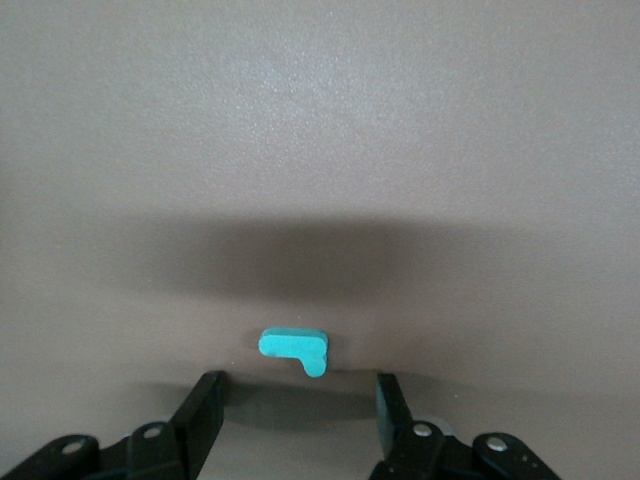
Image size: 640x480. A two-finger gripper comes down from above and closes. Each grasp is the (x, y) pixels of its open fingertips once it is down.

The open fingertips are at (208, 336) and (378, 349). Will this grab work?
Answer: Yes

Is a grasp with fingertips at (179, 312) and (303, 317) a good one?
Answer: No

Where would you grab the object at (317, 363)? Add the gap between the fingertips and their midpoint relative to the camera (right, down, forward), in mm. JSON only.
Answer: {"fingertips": [[283, 402], [311, 289]], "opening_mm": 48, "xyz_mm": [-10, 40, 149]}

